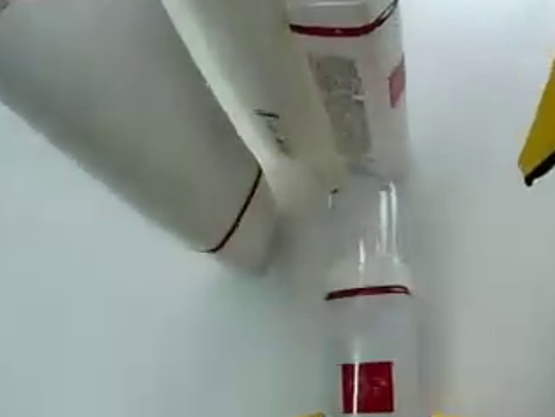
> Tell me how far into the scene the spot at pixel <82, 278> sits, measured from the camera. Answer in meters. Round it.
0.20 m
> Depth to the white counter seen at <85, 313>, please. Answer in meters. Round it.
0.19 m
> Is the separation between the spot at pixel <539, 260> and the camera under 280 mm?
yes
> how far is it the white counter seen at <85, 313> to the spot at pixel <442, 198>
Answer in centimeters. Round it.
20 cm
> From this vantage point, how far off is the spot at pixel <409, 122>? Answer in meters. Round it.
0.17 m
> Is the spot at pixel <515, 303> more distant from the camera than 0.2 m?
no
